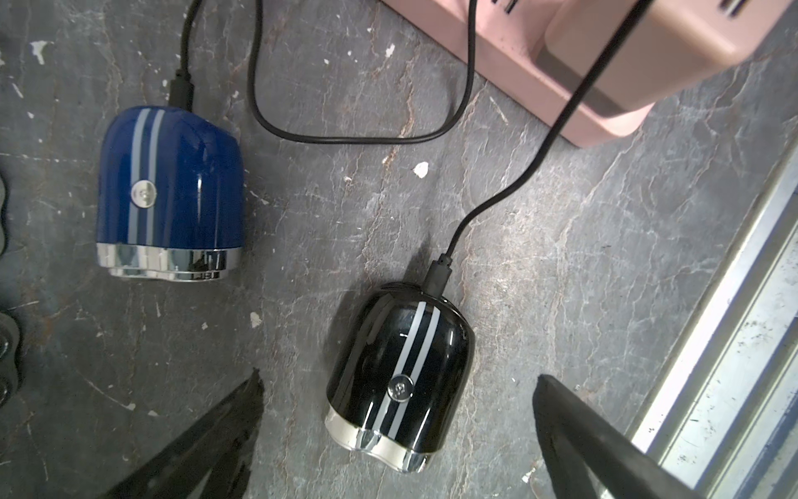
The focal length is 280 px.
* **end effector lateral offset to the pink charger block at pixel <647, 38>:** 64 mm to the right
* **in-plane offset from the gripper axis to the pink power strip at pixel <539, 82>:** 56 mm to the right, then 90 mm up
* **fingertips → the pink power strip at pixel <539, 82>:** 122 mm
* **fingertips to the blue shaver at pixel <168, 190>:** 90 mm to the left, then 54 mm up, then 44 mm forward
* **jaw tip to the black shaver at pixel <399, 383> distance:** 16 mm
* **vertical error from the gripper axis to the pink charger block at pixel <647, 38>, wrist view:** 99 mm up
